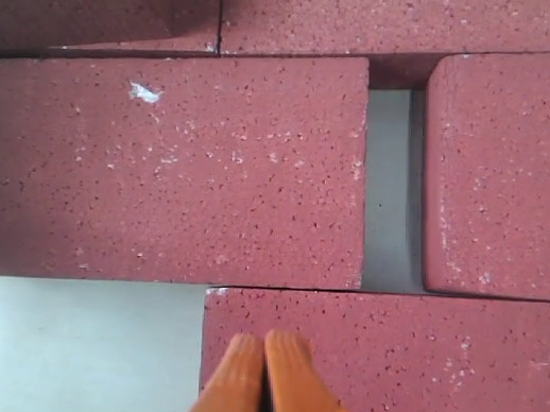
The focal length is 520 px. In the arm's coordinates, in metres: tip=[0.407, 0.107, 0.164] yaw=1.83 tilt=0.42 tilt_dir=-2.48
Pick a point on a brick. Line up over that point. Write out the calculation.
Brick: pixel (517, 186)
Spot straight below the gripper: (309, 307)
Offset right in the image ≈ 0.097 m
Offset up in the image ≈ 0.060 m
Image right, in the arm's axes = (cos(yaw), sin(yaw)) = (cos(1.83), sin(1.83)) = (-0.256, 0.967)
Image up, in the arm's axes = (-sin(yaw), cos(yaw)) = (-0.967, -0.256)
Move = offset right × image right + offset up × image up = 0.097 × (-0.256, 0.967) + 0.060 × (-0.967, -0.256) = (-0.083, 0.078) m
Goal = tip + move = (0.407, 0.107) + (-0.083, 0.078) = (0.324, 0.185) m
Distance to move = √((-0.083)² + 0.078²) = 0.114 m
Lined up before the move (within 0.02 m)? 0.114 ≥ 0.02, so no
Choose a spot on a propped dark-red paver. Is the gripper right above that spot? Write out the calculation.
Propped dark-red paver: pixel (481, 392)
Spot straight below the gripper: (309, 307)
Offset right in the image ≈ 0.080 m
Offset up in the image ≈ -0.036 m
Image right, in the arm's axes = (cos(yaw), sin(yaw)) = (cos(1.83), sin(1.83)) = (-0.256, 0.967)
Image up, in the arm's axes = (-sin(yaw), cos(yaw)) = (-0.967, -0.256)
Move = offset right × image right + offset up × image up = 0.080 × (-0.256, 0.967) + (-0.036) × (-0.967, -0.256) = (0.014, 0.087) m
Goal = tip + move = (0.407, 0.107) + (0.014, 0.087) = (0.421, 0.194) m
Distance to move = √(0.014² + 0.087²) = 0.088 m
Lined up (within 0.02 m)? 0.088 ≥ 0.02, so no
